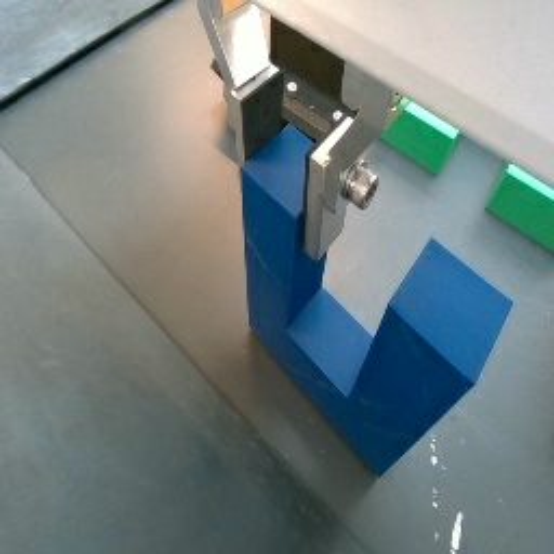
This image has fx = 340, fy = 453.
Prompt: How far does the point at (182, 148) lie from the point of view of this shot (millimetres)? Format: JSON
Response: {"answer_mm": 290}

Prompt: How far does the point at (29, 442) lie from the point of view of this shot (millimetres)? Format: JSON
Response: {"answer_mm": 118}

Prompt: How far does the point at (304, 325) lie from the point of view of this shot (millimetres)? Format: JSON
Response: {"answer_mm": 186}

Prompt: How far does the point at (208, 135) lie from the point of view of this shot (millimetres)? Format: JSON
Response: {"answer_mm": 297}

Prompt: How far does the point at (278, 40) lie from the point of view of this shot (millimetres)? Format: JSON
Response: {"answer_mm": 323}

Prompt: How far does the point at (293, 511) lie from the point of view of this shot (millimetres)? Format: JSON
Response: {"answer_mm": 156}

